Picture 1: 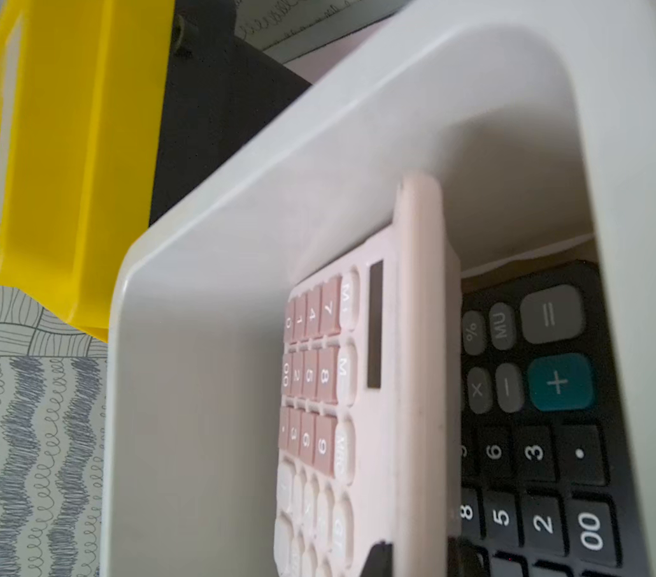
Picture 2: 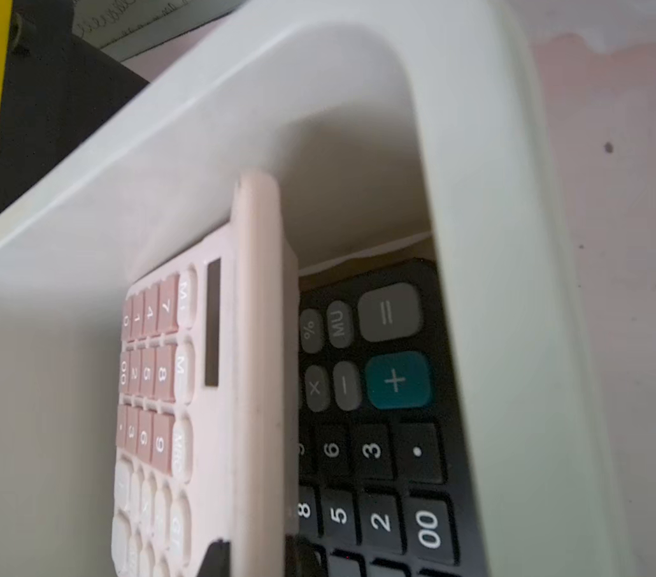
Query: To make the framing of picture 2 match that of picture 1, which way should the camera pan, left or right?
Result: Left.
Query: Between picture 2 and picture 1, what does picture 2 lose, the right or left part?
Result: Left.
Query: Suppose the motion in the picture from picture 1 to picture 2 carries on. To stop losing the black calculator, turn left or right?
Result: Left.
